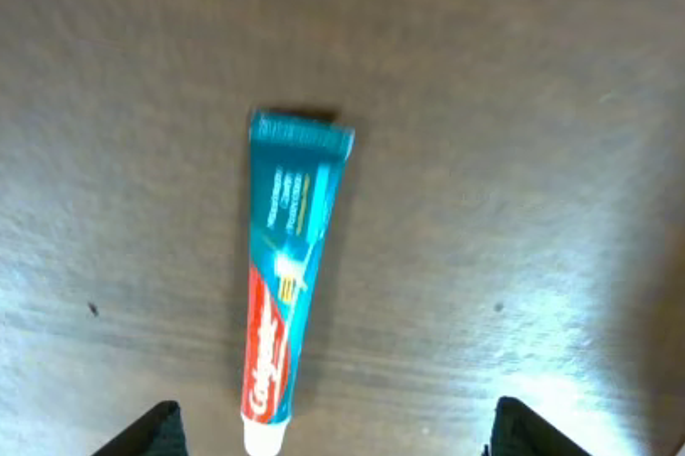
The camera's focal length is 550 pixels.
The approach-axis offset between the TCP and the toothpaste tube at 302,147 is 10.5cm.
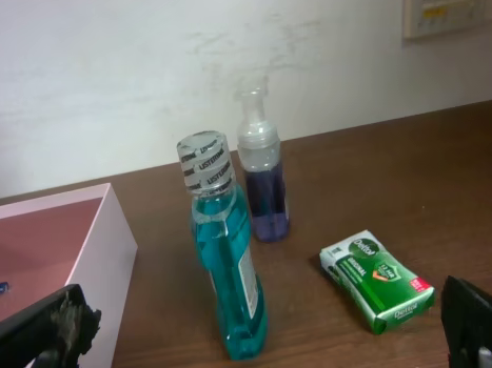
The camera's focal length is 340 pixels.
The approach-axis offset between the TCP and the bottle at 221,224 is 10.9cm.
